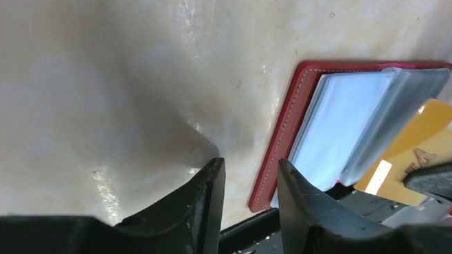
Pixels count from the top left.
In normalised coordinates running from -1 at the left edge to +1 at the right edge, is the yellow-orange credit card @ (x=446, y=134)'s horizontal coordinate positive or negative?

positive

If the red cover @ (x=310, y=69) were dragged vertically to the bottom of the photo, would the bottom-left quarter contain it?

no

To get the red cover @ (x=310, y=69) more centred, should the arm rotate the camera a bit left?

no

